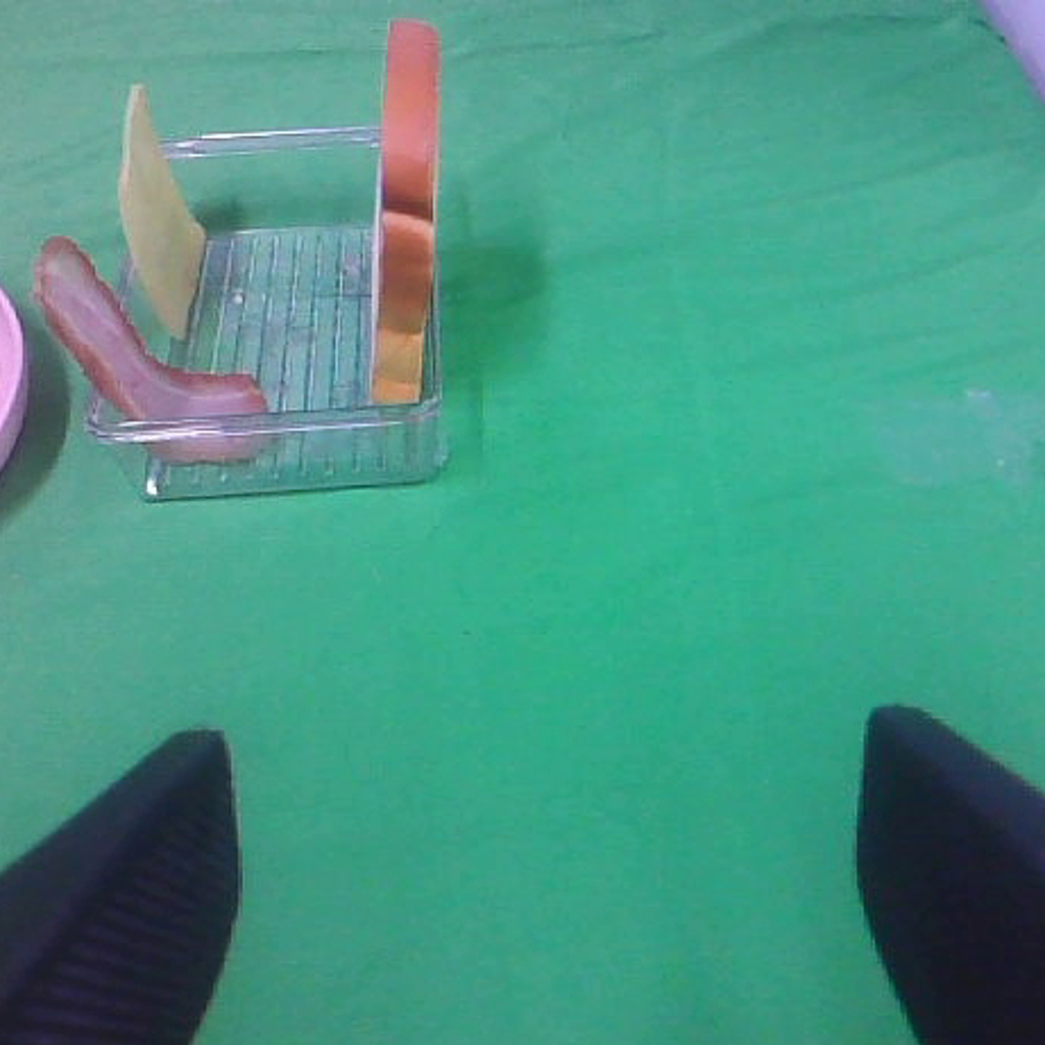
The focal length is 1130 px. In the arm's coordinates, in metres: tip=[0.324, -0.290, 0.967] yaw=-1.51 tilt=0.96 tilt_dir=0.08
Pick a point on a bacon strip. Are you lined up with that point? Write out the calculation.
Bacon strip: pixel (82, 307)
Going straight down, the gripper lands: below the image
Gap right in the image ≈ -0.167 m
Gap up in the image ≈ 0.260 m
Image right, in the arm's axes = (cos(yaw), sin(yaw)) = (cos(-1.51), sin(-1.51)) = (0.061, -0.998)
Image up, in the arm's axes = (-sin(yaw), cos(yaw)) = (0.998, 0.061)
Move = gap right × image right + gap up × image up = -0.167 × (0.061, -0.998) + 0.260 × (0.998, 0.061) = (0.249, 0.183) m
Goal = tip + move = (0.324, -0.290) + (0.249, 0.183) = (0.573, -0.107) m
Length of the move = √(0.249² + 0.183²) = 0.309 m
Lined up (within 0.02 m)? 0.309 ≥ 0.02, so no
